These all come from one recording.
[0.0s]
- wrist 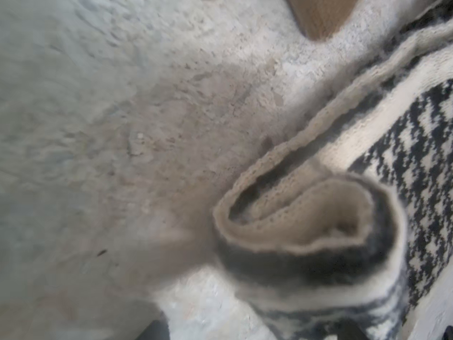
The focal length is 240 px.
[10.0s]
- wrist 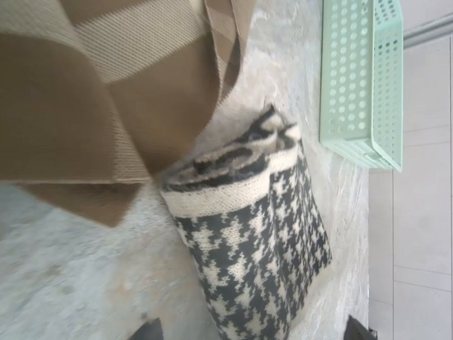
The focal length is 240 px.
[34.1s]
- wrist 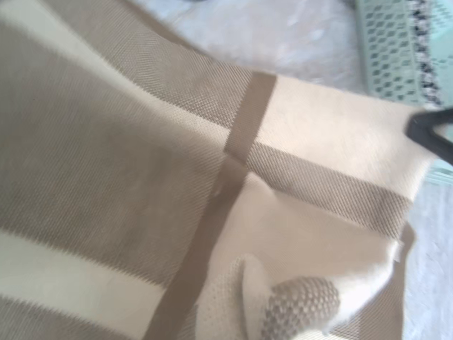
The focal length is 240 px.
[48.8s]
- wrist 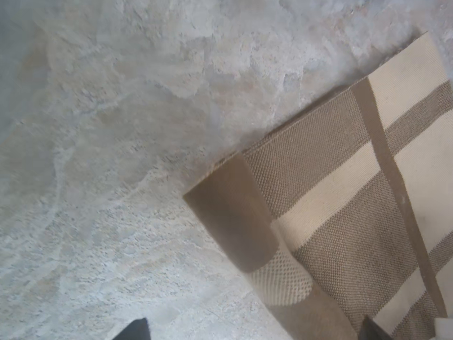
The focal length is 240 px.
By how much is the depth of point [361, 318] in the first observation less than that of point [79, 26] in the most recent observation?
0.097 metres
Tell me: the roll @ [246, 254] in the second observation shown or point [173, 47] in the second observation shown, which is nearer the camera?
The roll @ [246, 254] in the second observation shown
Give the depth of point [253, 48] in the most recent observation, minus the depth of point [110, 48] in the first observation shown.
0.128 metres
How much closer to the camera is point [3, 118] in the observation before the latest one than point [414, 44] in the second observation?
0.412 metres
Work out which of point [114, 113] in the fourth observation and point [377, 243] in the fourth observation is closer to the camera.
Point [114, 113] in the fourth observation
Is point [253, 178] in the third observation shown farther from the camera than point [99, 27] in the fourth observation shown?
Yep
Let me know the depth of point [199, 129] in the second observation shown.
~0.194 metres
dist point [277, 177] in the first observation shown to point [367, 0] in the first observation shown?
~0.105 metres
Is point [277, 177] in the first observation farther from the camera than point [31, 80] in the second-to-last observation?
Nope
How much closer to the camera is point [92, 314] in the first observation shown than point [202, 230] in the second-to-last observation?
0.111 metres
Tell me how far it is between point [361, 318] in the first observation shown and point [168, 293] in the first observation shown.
~0.070 metres
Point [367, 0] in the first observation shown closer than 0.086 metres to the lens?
Nope
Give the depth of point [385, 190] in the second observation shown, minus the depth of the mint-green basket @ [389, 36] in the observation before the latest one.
0.287 metres
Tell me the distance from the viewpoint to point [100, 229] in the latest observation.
~0.164 metres
